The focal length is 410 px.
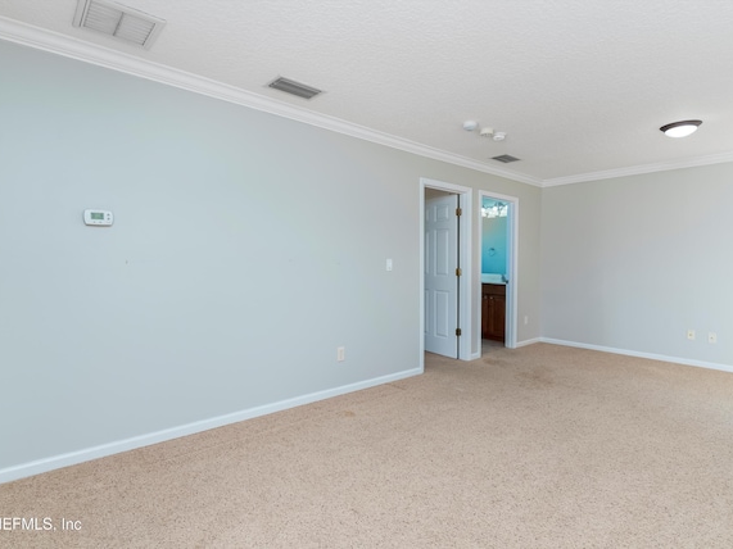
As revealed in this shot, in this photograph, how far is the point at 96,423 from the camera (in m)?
2.37

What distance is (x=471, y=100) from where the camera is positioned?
3056mm

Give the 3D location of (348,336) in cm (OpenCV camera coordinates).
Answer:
(-17, 56, 365)

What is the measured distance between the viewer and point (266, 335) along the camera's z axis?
10.2 feet

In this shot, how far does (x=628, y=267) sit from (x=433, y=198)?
2629 millimetres

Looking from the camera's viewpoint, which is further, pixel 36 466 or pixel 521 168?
pixel 521 168

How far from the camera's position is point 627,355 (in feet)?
17.2

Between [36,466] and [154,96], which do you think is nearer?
[36,466]

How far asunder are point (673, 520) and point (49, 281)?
3370 millimetres

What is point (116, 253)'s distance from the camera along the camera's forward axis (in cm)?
241

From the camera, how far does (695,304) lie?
15.8 feet

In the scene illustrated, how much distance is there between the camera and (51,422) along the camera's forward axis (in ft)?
7.28

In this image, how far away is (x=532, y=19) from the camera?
2067 mm

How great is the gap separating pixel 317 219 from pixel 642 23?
2.36 m

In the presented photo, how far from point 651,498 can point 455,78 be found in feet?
8.62

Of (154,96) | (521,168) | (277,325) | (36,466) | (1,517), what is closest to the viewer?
(1,517)

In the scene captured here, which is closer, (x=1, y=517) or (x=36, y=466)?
(x=1, y=517)

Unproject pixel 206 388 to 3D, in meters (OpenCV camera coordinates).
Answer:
(-1.13, 0.80, 2.80)

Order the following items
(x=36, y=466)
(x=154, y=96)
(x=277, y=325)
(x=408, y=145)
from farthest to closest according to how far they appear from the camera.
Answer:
(x=408, y=145), (x=277, y=325), (x=154, y=96), (x=36, y=466)

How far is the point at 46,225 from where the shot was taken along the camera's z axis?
2.18 meters

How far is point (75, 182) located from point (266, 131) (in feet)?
4.37

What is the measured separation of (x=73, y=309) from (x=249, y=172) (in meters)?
1.45

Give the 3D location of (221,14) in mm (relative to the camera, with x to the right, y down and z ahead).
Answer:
(-729, -1303, 2003)
